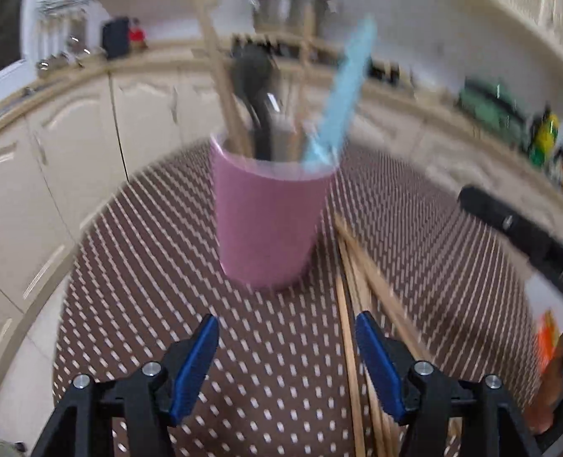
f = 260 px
What's the distance to the spot at pixel (475, 268) from the camera position, in meters? Reply in plain English.
Roughly 0.269 metres.

What is the Euclidean distance between the spot at pixel (449, 194) and the spot at pixel (475, 268), in meters? Reply in plain English.
Around 0.182 metres.

Find the depth of the spot at pixel (167, 229). Answer in meters. Reply in plain English.
0.247 metres.

I need to know which of the spot at pixel (291, 435) and the spot at pixel (149, 63) is farther from the camera. Reply in plain English.
The spot at pixel (149, 63) is the farther one.

Camera distance of the spot at pixel (256, 219), in meters? Reply in plain English.
0.162 metres, roughly.

Guess how far the spot at pixel (449, 194) is from the lens. Answer in meters. Reply in plain English.
0.399 metres, roughly.

